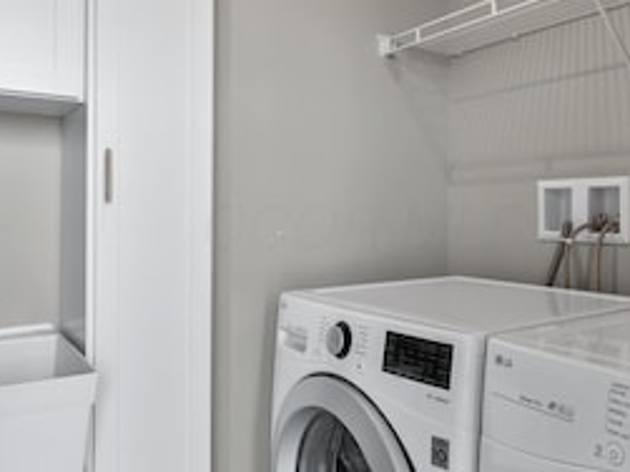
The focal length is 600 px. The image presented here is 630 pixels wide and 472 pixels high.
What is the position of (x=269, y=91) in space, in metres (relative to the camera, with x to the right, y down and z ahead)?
(-0.12, -0.43, 1.76)

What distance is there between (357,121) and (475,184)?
473 millimetres

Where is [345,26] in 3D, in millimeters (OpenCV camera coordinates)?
(106, -671, 1890)

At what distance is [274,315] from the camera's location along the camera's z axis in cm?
178

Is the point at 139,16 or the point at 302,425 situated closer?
the point at 302,425

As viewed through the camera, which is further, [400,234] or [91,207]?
[400,234]

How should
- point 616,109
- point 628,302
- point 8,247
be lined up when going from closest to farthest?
point 628,302 → point 616,109 → point 8,247

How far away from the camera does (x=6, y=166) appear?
1839 millimetres

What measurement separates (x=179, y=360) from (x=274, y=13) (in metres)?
1.04

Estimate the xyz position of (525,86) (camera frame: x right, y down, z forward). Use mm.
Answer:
(678, -476, 1836)

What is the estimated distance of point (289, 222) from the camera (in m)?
1.80

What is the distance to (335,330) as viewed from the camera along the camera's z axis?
128 centimetres

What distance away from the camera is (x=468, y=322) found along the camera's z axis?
3.63 ft

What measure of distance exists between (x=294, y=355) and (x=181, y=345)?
1.58 feet

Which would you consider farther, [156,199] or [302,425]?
[156,199]

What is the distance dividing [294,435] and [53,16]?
1225mm

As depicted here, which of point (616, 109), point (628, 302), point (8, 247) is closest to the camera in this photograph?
point (628, 302)

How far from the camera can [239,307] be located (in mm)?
1725

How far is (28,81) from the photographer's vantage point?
1.57 m

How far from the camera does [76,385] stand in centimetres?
140

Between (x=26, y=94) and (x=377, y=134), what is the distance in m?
1.02

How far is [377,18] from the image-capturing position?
196cm

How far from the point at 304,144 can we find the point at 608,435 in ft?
4.17
